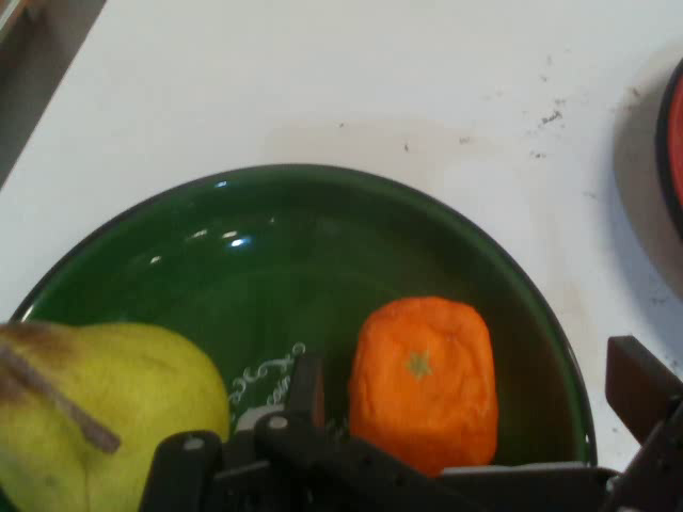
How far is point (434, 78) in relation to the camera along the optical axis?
1.141 ft

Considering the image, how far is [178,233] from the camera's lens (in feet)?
0.909

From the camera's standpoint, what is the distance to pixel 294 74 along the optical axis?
352mm

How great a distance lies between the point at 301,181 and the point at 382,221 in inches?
1.56

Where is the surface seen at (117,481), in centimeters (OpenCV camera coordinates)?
(-6.6, 6.7, 19.1)

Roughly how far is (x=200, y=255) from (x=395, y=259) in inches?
3.37

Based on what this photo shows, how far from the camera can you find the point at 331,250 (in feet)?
0.945

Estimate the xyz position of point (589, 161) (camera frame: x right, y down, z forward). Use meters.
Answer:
(0.121, -0.046, 0.318)

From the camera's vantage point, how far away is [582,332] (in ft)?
0.899

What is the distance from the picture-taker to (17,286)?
0.291m

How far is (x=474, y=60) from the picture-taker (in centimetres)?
35.3

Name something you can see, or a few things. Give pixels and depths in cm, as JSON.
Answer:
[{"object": "pear", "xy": [101, 412], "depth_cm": 18.3}, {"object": "orange fruit", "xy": [425, 381], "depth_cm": 21.4}, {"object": "green plate", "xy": [287, 245], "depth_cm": 28.9}]

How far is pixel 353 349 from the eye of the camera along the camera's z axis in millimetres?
271

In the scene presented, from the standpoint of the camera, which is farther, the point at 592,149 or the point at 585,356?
the point at 592,149

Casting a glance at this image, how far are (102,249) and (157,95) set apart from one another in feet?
0.396

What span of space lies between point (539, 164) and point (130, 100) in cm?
21.4

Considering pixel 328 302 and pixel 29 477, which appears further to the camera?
pixel 328 302

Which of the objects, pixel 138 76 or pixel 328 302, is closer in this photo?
pixel 328 302
